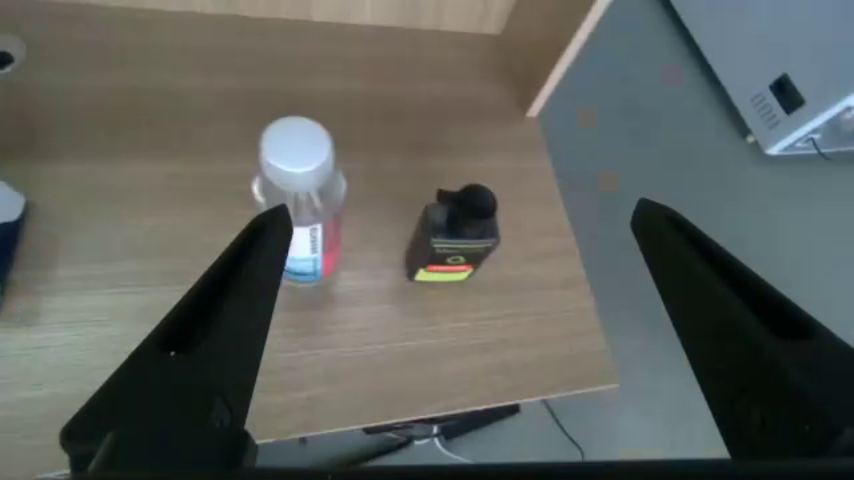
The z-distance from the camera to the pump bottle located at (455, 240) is 14.4 inches.
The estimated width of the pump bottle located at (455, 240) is 3.0 inches.
